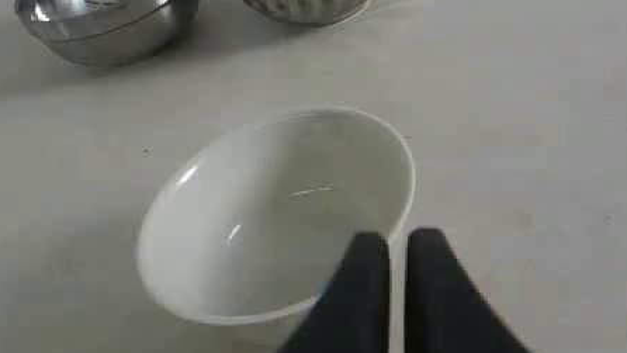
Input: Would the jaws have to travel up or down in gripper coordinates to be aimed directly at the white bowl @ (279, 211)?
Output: Down
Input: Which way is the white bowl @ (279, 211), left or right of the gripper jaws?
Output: Left
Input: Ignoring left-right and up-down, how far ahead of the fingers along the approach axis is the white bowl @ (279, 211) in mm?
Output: 223 millimeters
